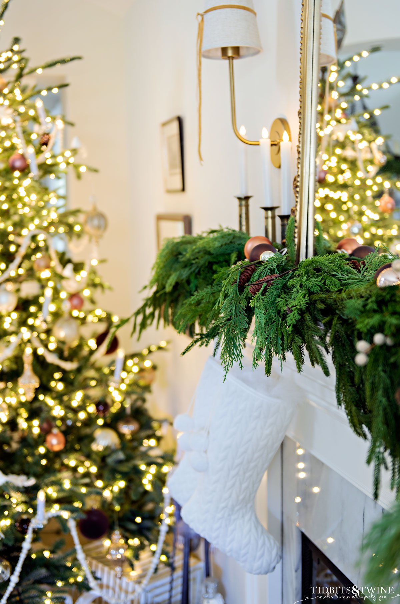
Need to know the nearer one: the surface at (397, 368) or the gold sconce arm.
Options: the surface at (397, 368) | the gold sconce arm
the surface at (397, 368)
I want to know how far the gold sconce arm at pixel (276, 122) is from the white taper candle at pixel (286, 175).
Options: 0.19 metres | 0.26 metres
0.19 metres
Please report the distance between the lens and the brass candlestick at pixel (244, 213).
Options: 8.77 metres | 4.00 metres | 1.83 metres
1.83 metres
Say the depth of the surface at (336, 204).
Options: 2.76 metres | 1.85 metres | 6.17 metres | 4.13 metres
1.85 metres
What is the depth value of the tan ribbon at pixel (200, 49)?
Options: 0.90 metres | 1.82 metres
1.82 metres
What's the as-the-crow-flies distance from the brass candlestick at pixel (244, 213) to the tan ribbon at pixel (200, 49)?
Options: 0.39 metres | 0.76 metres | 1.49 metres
0.39 metres
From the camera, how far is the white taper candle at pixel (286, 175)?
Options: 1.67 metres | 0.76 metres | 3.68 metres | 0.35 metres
1.67 metres
